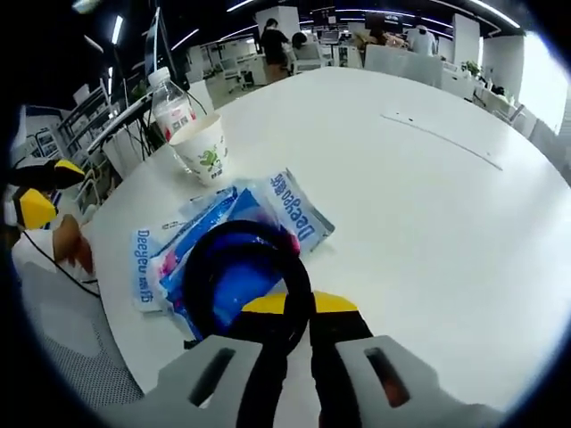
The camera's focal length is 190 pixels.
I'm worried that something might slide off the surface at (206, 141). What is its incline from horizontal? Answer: Approx. 83°
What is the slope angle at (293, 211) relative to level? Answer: Approx. 28°
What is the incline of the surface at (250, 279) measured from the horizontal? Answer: Approx. 16°
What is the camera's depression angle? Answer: Approx. 51°
